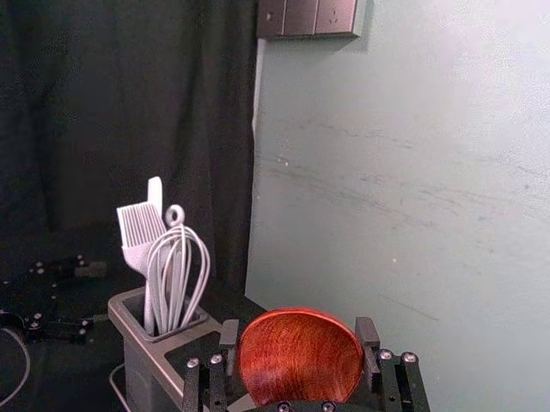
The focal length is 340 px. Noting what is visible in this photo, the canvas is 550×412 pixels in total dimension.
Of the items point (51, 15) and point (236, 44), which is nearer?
point (51, 15)

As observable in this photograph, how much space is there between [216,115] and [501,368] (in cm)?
80.5

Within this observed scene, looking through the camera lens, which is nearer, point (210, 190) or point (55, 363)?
point (55, 363)

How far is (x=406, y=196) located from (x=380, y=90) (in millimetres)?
218

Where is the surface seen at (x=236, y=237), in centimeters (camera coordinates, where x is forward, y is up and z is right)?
(96.4, -8.7, -10.7)

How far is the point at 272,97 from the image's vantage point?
852mm

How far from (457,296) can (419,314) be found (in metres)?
0.090

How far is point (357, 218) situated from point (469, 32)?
15.57 inches

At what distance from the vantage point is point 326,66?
73.7cm

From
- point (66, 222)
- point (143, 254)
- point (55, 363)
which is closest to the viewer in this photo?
point (143, 254)

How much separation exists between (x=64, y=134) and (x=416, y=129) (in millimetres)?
707

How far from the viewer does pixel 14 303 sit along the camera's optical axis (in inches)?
13.10

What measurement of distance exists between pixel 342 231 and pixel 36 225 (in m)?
0.667

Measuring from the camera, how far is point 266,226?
94.3 centimetres

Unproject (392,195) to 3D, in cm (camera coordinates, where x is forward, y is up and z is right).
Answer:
(68.9, 2.4, 24.0)

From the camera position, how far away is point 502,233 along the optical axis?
0.572 meters

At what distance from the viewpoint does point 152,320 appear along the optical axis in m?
0.279

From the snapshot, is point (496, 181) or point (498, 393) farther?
point (498, 393)

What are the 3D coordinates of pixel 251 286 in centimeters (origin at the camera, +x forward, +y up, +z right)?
(103.5, -24.3, -7.0)

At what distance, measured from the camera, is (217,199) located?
36.88 inches

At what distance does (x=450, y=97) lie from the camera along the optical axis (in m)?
0.588

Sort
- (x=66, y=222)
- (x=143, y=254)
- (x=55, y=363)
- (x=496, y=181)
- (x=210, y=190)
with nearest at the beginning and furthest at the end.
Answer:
(x=143, y=254)
(x=55, y=363)
(x=496, y=181)
(x=66, y=222)
(x=210, y=190)

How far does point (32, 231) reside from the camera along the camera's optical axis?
71.2cm
